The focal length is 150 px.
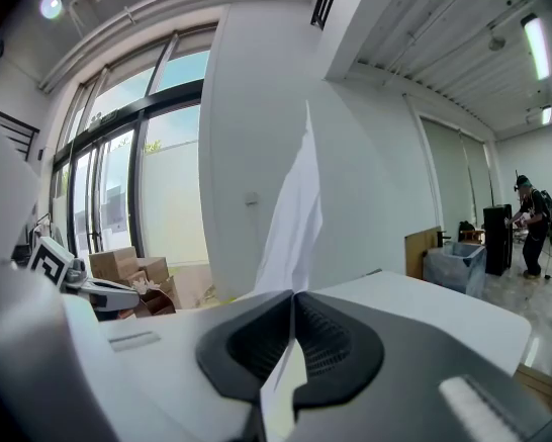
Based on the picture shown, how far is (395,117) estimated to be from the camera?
1169 mm

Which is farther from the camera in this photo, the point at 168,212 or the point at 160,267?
the point at 168,212

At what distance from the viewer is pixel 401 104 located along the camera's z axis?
1178mm

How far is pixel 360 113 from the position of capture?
114.8 cm

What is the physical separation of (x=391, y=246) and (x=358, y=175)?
72.6cm

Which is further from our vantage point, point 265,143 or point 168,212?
point 168,212

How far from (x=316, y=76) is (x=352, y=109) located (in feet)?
1.65

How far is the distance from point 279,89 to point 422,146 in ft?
5.56

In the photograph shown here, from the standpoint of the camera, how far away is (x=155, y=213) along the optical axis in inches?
56.57

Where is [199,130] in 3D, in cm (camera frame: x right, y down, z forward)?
(-64.0, -72.4, 109.6)

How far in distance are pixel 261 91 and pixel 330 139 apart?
75.1 cm

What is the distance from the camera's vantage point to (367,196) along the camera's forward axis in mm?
1147

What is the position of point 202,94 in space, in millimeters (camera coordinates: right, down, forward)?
(-699, -1128, 1097)

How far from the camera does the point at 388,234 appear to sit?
115.6 cm

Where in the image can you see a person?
(532,227)

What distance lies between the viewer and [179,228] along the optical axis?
144.1 centimetres

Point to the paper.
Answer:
(297,213)

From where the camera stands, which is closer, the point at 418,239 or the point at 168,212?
the point at 418,239

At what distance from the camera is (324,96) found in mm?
1134
